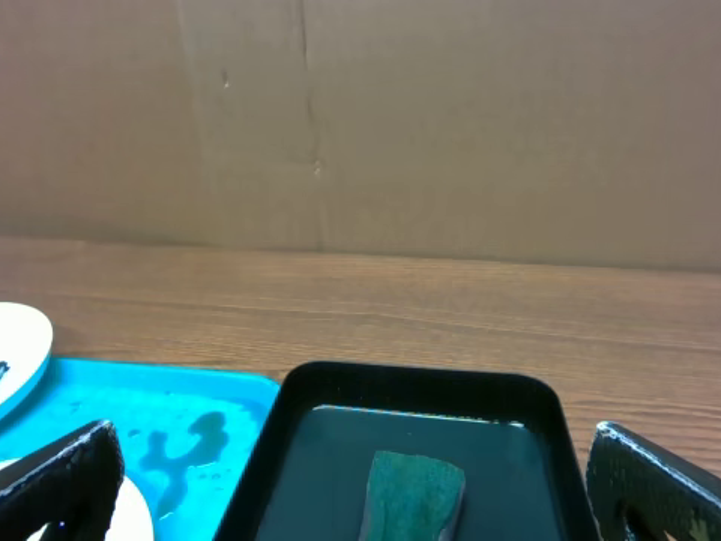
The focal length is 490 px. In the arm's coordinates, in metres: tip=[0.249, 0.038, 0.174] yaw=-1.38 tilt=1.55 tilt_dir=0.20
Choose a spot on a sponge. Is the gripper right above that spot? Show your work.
Sponge: pixel (412, 492)
Where the gripper would land: below the image
Error right in the image: about 0.028 m
Error up in the image: about 0.119 m
Image right, in the arm's axes = (cos(yaw), sin(yaw)) = (cos(-1.38), sin(-1.38)) = (0.190, -0.982)
Image up, in the arm's axes = (-sin(yaw), cos(yaw)) = (0.982, 0.190)
Move = error right * image right + error up * image up = 0.028 * (0.190, -0.982) + 0.119 * (0.982, 0.190) = (0.122, -0.005) m
New position = tip + move = (0.249, 0.038) + (0.122, -0.005) = (0.371, 0.033) m
Distance to move = sqrt(0.122^2 + (-0.005)^2) = 0.122 m
Lined up (within 0.02 m)? 0.122 >= 0.02, so no
